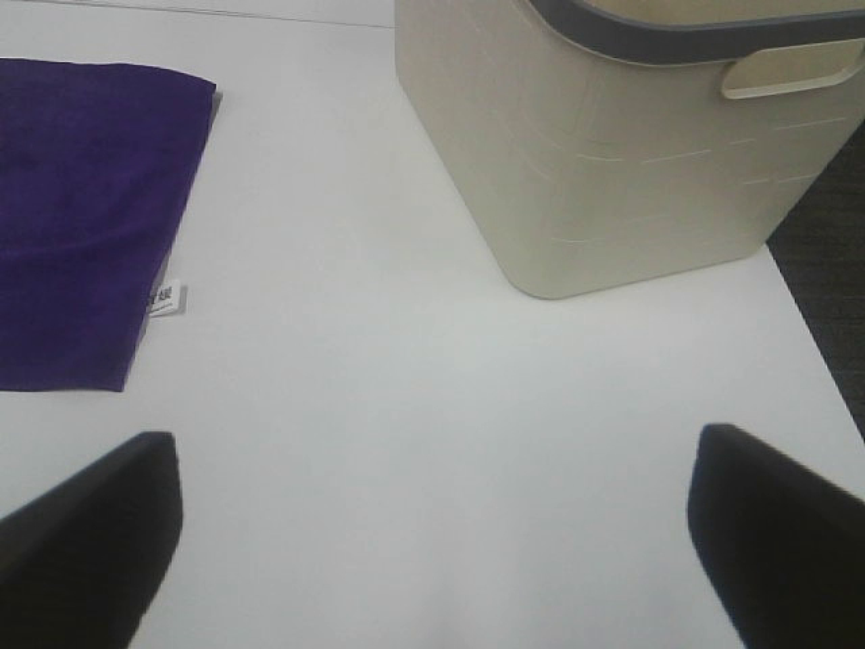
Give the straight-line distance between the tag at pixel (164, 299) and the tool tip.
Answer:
359 mm
